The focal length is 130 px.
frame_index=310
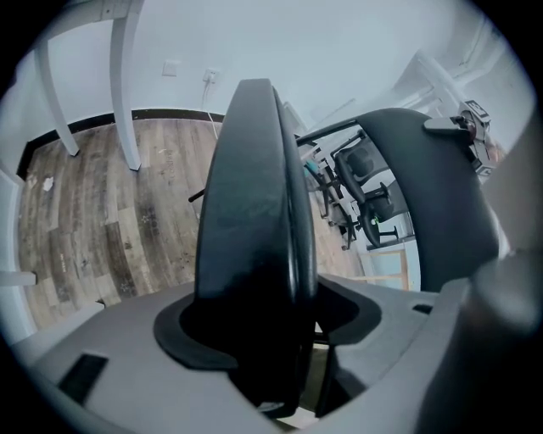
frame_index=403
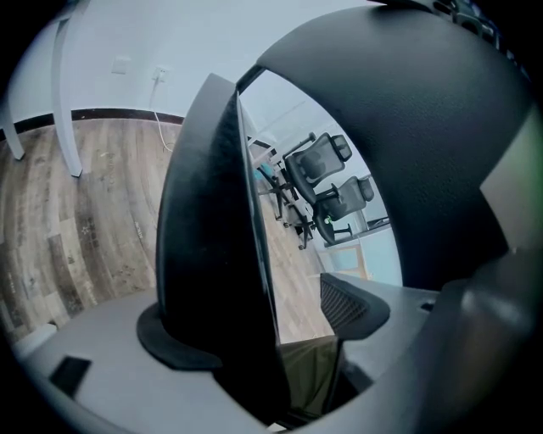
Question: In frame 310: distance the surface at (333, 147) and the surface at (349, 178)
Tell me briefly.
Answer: Looks like 1.1m.

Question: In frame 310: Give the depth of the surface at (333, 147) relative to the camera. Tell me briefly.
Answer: About 1.7m.

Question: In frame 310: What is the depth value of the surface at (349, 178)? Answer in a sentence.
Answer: The surface at (349, 178) sits about 1.0m away.

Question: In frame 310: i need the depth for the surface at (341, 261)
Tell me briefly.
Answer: 1.5m.

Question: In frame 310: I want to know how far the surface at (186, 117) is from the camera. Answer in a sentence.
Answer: It's 0.7m away.

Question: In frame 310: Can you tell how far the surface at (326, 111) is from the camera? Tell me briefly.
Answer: Approximately 1.2m.

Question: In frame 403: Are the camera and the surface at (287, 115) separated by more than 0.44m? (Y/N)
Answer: Y

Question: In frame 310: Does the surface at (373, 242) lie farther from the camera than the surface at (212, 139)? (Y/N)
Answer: Y

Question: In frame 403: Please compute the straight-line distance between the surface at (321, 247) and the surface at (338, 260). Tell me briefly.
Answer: Somewhere around 0.6m.

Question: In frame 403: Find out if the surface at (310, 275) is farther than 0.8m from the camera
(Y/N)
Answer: Y

